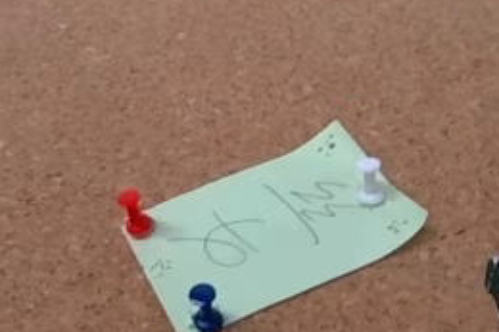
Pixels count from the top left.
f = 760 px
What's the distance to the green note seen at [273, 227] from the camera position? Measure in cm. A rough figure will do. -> 21
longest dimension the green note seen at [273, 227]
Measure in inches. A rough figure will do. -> 3
